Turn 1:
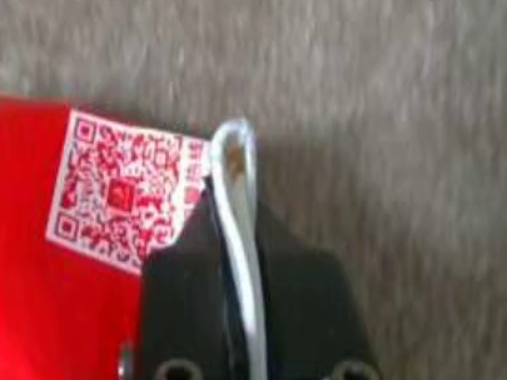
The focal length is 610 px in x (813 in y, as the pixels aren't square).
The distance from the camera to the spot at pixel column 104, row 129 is 14.5cm.
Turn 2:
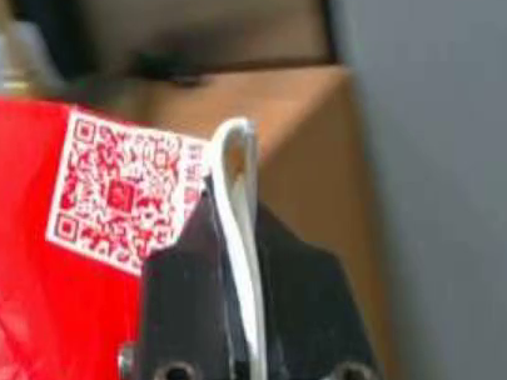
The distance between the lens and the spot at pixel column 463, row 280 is 57.1cm.
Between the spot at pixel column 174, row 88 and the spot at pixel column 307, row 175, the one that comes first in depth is the spot at pixel column 307, row 175.
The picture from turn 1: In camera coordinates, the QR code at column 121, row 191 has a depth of 14.1cm.
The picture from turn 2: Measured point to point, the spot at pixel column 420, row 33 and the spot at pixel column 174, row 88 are 25.9cm apart.
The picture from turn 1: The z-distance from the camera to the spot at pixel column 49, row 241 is 13.8cm.
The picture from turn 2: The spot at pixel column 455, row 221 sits 55.5cm from the camera.
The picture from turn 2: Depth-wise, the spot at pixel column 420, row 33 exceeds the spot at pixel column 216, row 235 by 38.8cm.
